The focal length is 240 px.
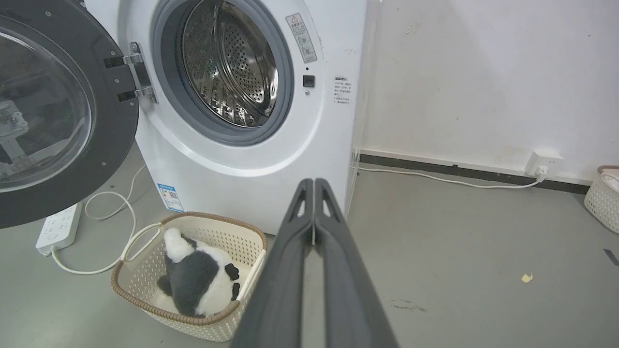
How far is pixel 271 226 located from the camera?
68.8 cm

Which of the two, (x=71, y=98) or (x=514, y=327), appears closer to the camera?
(x=71, y=98)

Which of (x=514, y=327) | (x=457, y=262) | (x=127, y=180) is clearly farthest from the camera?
(x=127, y=180)

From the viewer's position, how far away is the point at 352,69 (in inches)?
15.78

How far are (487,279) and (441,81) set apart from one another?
2.116ft

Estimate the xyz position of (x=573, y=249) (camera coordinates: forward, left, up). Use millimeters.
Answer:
(677, -805, -240)

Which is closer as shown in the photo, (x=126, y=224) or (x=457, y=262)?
(x=457, y=262)

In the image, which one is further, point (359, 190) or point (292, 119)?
point (359, 190)

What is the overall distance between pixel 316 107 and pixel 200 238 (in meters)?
0.473

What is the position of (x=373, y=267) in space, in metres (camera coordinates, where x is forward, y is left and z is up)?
(0.660, -0.179, -0.267)

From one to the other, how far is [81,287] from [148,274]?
230mm

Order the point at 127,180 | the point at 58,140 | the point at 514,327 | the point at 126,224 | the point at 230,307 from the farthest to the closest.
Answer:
the point at 127,180
the point at 126,224
the point at 514,327
the point at 58,140
the point at 230,307

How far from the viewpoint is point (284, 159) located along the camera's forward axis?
1.839 feet

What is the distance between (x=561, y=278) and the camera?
23.85 inches

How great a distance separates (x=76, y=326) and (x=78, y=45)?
0.622 meters

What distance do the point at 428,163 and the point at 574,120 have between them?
492mm

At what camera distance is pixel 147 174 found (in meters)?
1.045

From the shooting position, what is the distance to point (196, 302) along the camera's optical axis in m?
0.485

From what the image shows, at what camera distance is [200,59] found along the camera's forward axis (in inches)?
24.49

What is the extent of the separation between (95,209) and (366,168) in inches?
42.71

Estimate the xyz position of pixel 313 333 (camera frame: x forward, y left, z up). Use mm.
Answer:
(520, -10, -361)

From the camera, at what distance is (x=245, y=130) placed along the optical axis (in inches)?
23.03

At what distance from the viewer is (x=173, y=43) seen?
0.542 metres
